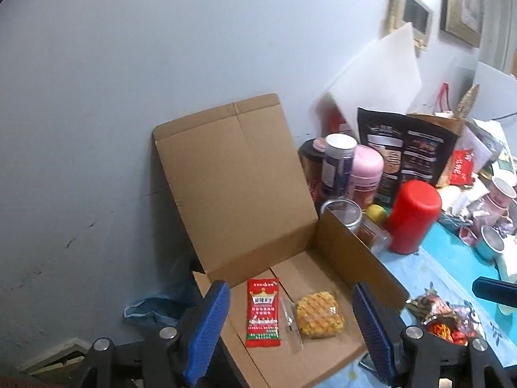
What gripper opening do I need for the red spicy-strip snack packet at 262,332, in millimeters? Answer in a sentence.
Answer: To grasp the red spicy-strip snack packet at 262,332, the gripper must open about 54 millimeters.
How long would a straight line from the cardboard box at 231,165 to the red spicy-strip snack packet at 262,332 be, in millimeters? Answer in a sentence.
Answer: As the crow flies, the cardboard box at 231,165 to the red spicy-strip snack packet at 262,332 is 280 millimeters.
